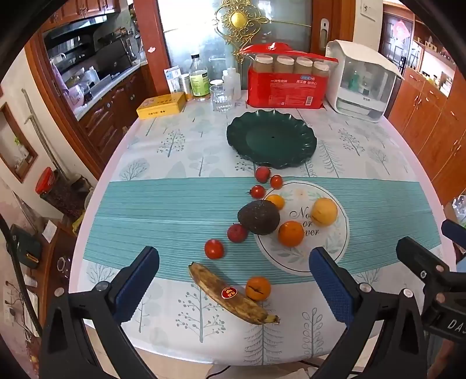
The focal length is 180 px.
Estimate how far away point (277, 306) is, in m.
0.247
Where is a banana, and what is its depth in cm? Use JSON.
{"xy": [236, 303], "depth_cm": 22.7}
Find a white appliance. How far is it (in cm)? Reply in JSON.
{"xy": [360, 86], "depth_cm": 43.3}
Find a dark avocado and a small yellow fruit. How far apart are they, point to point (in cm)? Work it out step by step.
Dark avocado: at (259, 216), depth ~ 28.5 cm
Small yellow fruit: at (324, 212), depth ~ 28.8 cm
Offset across the image ~ 12.0 cm
Depth offset = 28.8 - 28.5 = 0.3 cm
Straight-line distance = sqrt(offset across the image**2 + depth offset**2) = sqrt(12.0**2 + 0.3**2) = 12.0 cm
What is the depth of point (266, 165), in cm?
39.7
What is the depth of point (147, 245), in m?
0.320
